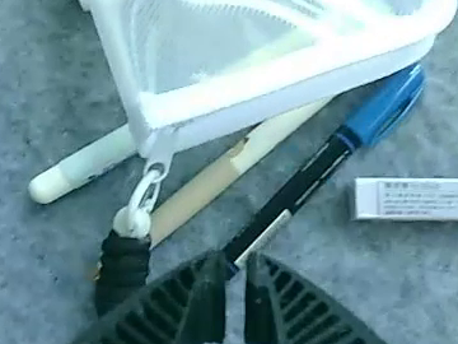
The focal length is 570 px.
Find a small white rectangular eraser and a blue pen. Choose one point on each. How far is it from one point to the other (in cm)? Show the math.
Small white rectangular eraser: at (434, 200), depth ≈ 20.9 cm
Blue pen: at (317, 170), depth ≈ 21.7 cm
Difference across the image ≈ 4.3 cm
Depth difference = 21.7 - 20.9 = 0.8 cm
Total distance = √(difference across the image² + depth difference²) = √(4.3² + 0.8²) = 4.4 cm
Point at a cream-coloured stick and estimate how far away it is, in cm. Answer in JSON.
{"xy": [213, 177], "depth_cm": 21.5}
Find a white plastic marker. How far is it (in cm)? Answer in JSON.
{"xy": [78, 170], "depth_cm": 21.3}
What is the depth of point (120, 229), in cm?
19.4
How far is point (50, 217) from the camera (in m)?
0.217
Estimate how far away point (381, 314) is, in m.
0.214
